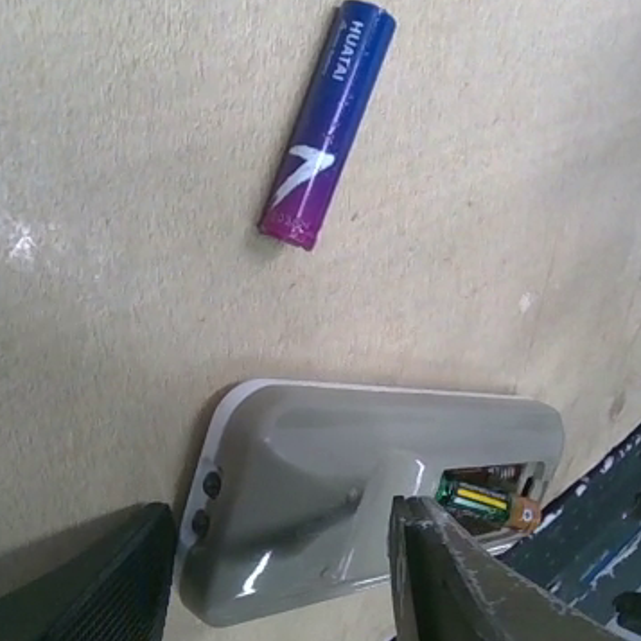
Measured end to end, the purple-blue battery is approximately 4 cm.
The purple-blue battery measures 1 cm across.
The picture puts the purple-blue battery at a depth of 13 cm.
